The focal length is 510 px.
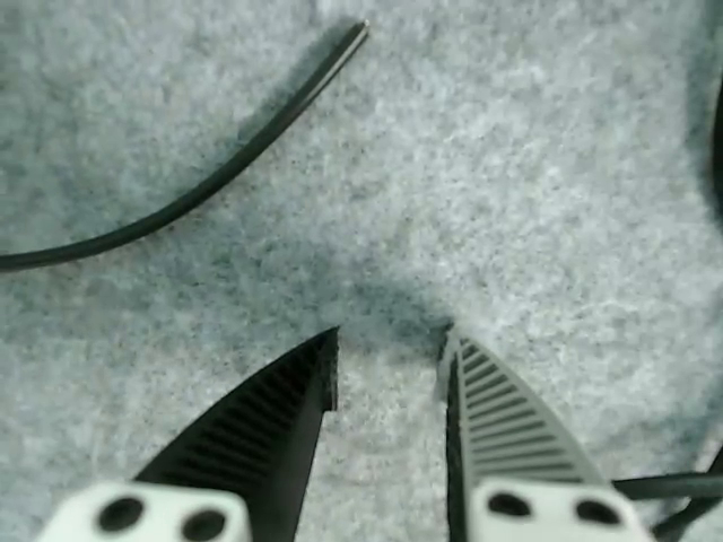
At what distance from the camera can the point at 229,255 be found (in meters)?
0.105

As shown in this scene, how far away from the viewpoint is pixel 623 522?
0.254 feet

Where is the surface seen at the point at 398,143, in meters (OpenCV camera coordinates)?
(0.007, -0.024, 0.093)

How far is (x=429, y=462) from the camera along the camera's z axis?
124 millimetres

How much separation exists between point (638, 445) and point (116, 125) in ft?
0.429

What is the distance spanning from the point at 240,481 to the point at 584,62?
0.311ft

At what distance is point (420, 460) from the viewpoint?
0.407ft

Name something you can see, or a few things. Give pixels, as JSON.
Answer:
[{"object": "black cable", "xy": [216, 182]}]

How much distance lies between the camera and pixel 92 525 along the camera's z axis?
0.251 ft

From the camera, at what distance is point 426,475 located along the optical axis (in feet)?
0.411

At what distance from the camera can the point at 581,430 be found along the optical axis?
0.384 ft

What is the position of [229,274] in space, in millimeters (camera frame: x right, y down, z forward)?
(-28, 0, 107)

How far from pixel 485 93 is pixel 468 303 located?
45 millimetres

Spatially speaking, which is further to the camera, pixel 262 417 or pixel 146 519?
pixel 262 417

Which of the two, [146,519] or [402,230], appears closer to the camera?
[146,519]

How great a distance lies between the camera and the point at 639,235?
0.334 ft

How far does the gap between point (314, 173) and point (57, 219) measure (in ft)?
0.186
